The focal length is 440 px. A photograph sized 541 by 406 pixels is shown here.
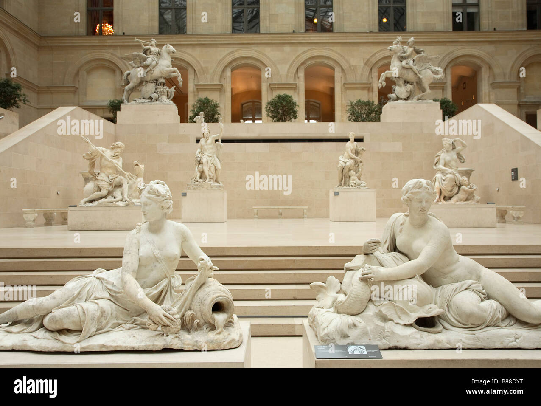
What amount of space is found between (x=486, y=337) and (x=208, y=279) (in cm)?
202

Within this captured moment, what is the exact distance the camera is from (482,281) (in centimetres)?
326

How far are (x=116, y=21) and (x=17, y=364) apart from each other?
2689 centimetres

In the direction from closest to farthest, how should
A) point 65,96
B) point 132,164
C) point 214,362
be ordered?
point 214,362 < point 132,164 < point 65,96

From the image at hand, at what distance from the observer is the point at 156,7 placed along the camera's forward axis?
85.5 feet

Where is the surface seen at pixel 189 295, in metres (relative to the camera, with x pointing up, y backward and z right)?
(-0.68, -3.19, -0.60)

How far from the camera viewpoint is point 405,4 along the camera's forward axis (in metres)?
26.3

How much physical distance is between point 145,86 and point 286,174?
6798mm

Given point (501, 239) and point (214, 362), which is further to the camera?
point (501, 239)

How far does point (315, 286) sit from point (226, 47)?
24161mm

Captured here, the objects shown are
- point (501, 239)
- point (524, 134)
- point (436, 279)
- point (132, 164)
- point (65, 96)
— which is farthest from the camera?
point (65, 96)

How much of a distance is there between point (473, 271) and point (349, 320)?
1047 mm

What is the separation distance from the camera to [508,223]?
12695 millimetres

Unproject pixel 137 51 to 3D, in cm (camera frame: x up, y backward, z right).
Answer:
(878, -2531, -774)

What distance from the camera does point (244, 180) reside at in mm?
16324

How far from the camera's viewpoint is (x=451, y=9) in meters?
25.8

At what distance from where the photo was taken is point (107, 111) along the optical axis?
25147 millimetres

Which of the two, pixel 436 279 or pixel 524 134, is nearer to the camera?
pixel 436 279

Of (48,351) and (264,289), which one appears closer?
(48,351)

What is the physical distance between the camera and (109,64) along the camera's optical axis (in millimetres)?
25631

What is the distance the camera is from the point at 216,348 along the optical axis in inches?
121

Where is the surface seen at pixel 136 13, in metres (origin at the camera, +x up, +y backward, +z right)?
(11.26, -25.97, -7.96)

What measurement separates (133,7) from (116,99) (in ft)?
21.8
